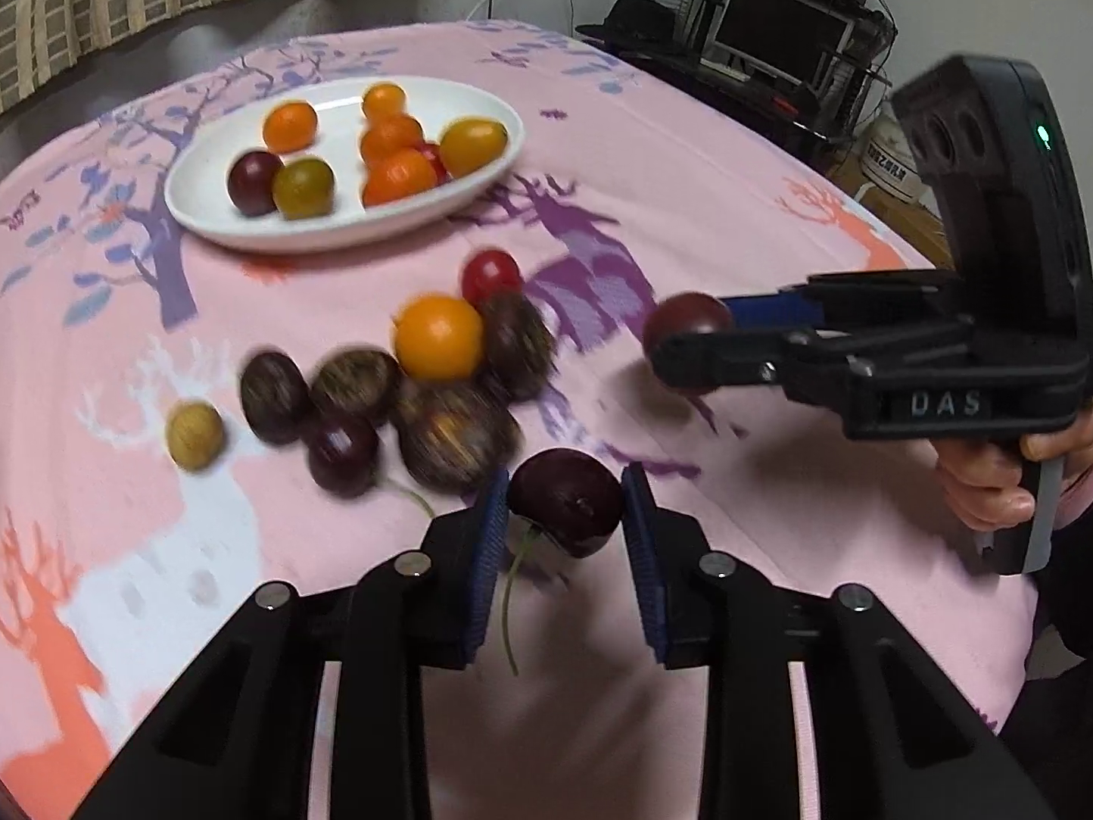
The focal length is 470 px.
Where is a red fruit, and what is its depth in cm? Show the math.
Location: (491, 272)
Edges: (461, 286), (516, 263)
Size in pixels = sqrt((516 - 461)^2 + (286 - 263)^2) = 60 px
True size: about 2.7 cm
Depth = focal length * true size / size in pixels = 470 * 2.7 / 60 = 21.1 cm
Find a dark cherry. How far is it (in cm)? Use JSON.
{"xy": [562, 491], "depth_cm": 11.0}
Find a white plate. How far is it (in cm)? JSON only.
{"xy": [197, 197], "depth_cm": 22.3}
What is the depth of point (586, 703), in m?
0.121
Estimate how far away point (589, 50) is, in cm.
54.9
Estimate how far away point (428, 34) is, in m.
0.539
